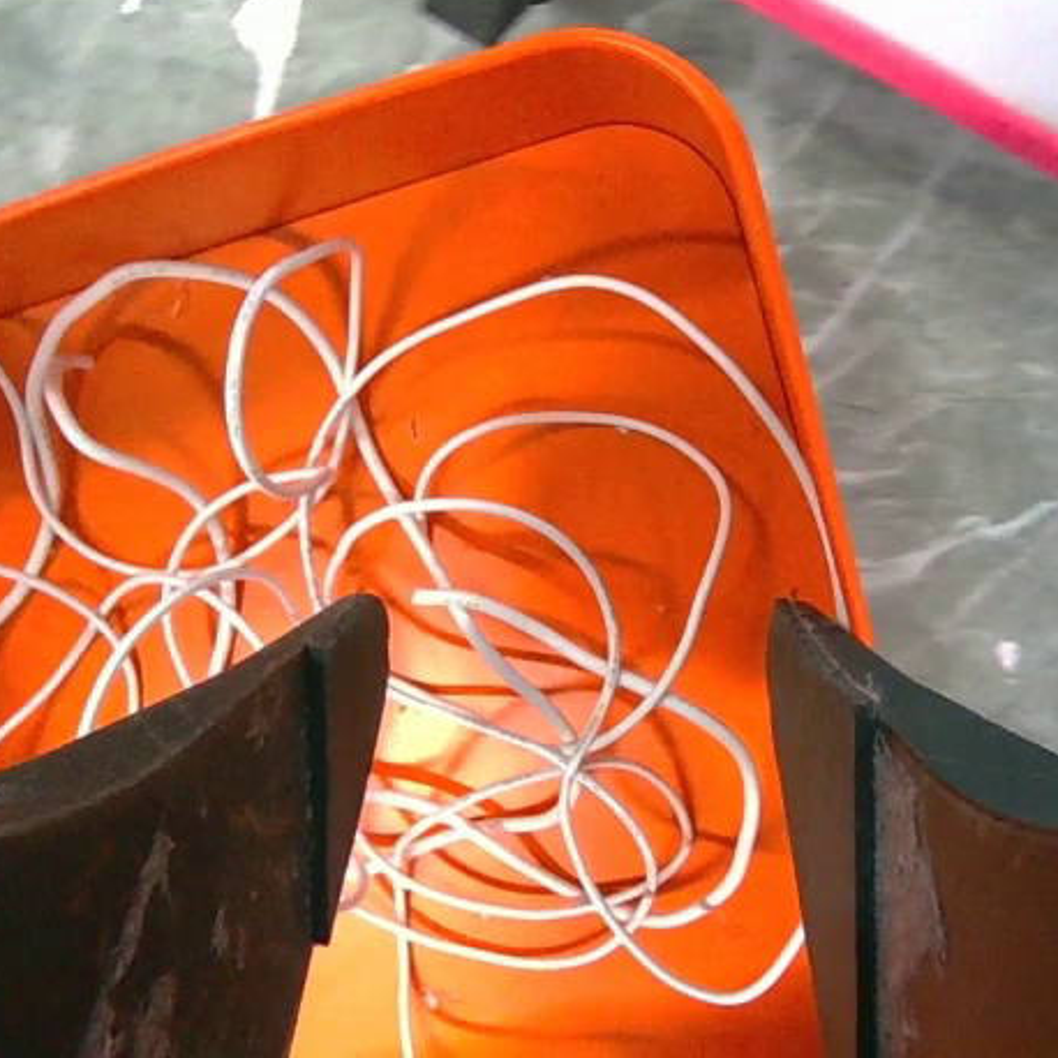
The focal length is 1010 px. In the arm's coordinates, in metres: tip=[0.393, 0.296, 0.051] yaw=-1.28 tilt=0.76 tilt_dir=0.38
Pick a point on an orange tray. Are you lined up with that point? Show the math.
Orange tray: at (544, 158)
Going straight down, the gripper lands at: (601, 579)
Offset right in the image: about -0.010 m
Offset up in the image: about 0.075 m
Image right, in the arm's axes = (cos(yaw), sin(yaw)) = (cos(-1.28), sin(-1.28)) = (0.287, -0.958)
Image up, in the arm's axes = (-sin(yaw), cos(yaw)) = (0.958, 0.287)
Move = offset right * image right + offset up * image up = -0.010 * (0.287, -0.958) + 0.075 * (0.958, 0.287) = (0.069, 0.031) m
New position = tip + move = (0.393, 0.296) + (0.069, 0.031) = (0.462, 0.327) m
Length of the move = sqrt(0.069^2 + 0.031^2) = 0.076 m
Lined up (within 0.02 m)? 0.076 >= 0.02, so no
